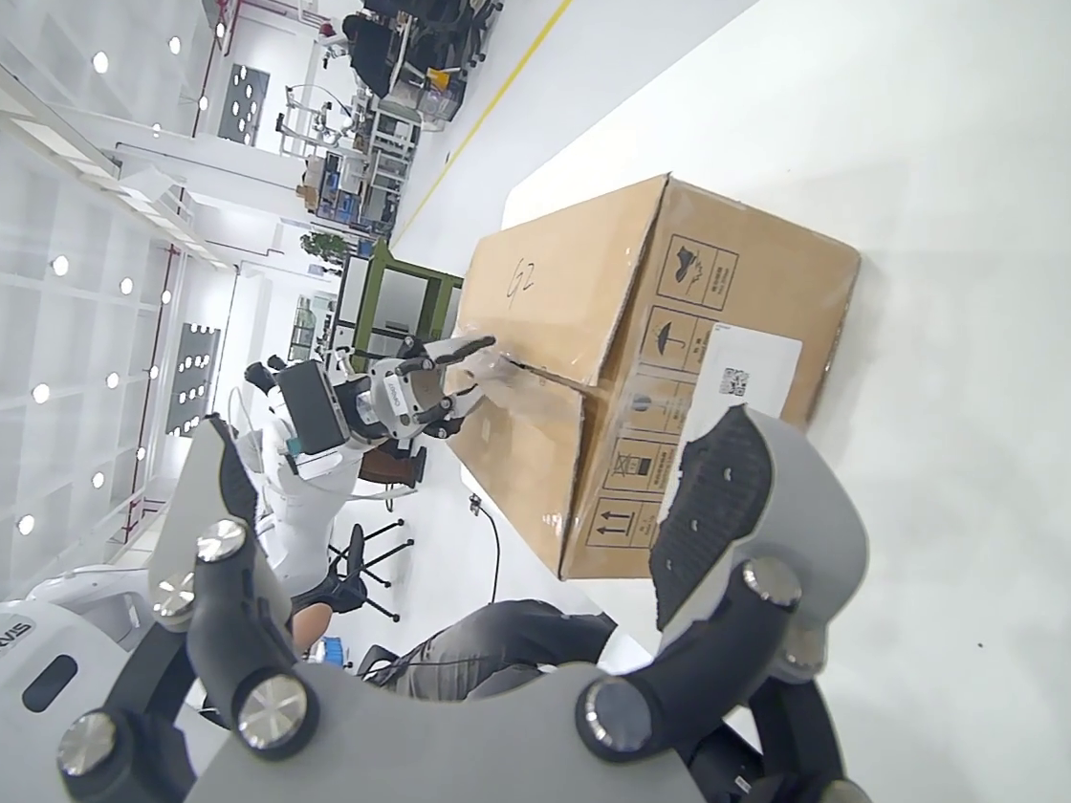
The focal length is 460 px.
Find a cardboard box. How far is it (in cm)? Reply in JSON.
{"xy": [655, 306], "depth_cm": 25.0}
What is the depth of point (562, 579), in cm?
28.3
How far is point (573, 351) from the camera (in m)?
0.290
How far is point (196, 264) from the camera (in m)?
6.312
